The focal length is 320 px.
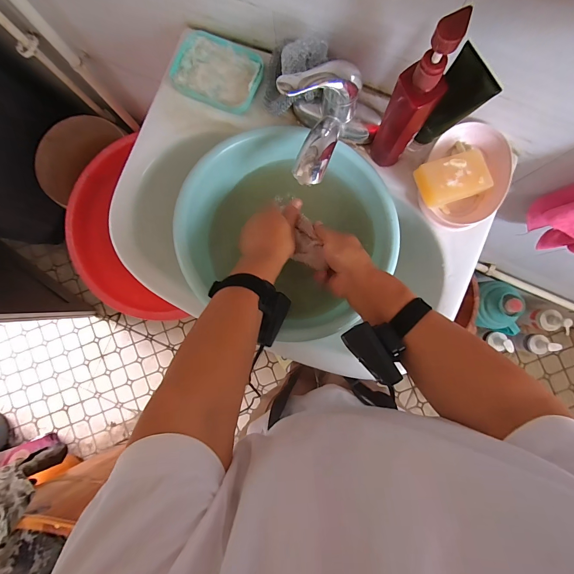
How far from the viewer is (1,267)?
110.9 centimetres

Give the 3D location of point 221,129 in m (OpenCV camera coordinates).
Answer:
(-0.106, -0.255, 0.516)

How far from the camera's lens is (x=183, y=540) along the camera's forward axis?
17.3cm

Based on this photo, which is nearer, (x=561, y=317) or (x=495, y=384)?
(x=495, y=384)

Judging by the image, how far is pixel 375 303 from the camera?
355 mm

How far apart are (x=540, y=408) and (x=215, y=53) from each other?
611 millimetres

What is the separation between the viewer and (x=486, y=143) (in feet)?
1.491

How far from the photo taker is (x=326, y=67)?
0.410 m

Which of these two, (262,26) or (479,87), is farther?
(262,26)

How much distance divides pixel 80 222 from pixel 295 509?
897mm

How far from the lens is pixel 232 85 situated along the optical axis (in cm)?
49.9

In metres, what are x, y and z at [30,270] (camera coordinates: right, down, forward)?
(-0.989, -0.065, 1.224)

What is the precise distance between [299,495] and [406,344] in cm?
18.9

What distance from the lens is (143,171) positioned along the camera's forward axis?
51.2cm

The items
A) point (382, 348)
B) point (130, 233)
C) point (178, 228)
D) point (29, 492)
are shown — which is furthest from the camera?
point (29, 492)

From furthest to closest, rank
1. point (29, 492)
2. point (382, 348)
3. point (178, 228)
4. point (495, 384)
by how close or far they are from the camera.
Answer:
point (29, 492) → point (178, 228) → point (382, 348) → point (495, 384)

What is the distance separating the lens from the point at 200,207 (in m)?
0.455

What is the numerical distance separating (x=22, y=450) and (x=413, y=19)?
1615 mm

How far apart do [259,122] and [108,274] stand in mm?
622

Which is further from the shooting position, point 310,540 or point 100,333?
point 100,333

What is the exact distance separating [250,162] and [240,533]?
457 millimetres

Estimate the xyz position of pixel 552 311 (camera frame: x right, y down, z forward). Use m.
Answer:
(0.886, 0.082, 1.059)

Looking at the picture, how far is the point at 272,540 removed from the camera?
0.575 feet
